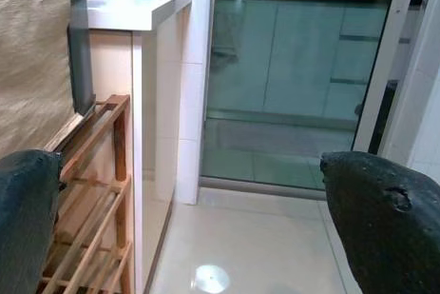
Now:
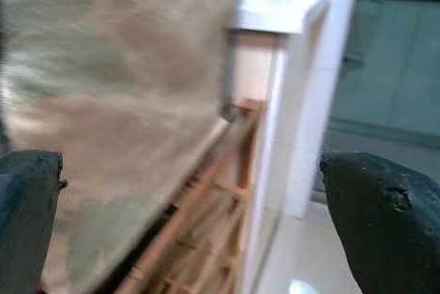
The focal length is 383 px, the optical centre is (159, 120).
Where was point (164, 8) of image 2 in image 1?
out of view
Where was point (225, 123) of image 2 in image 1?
[80, 117]
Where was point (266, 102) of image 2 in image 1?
[130, 96]
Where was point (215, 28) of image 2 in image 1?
[50, 27]
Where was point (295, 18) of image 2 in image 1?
[145, 16]
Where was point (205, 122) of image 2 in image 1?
[54, 118]
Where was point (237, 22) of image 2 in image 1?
[83, 22]
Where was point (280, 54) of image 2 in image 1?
[137, 51]
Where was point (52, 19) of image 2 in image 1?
out of view
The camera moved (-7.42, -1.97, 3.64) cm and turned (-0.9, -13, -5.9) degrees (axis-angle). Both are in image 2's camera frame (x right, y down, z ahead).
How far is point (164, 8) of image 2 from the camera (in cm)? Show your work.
In image 1: out of view, so can't triangulate
Depth ≈ 30.9 cm
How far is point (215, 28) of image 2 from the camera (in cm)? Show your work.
In image 1: (50, 27)
Lens distortion: small
Without the rotation = (50, 27) rotated by (0.9, 13, 5.9) degrees = (149, 18)
Shift in x = 149 - 215 = -66 px
Pixels from centre = 149 - 159 = -10 px
Depth = (focal length × move right - pixels from centre × move ahead) / shift = (383 × (-7.42) - (-10) × 3.64) / (-66) = (-2841.86 - (-36.4)) / (-66) = -2805.46 / (-66) = 42.5 cm
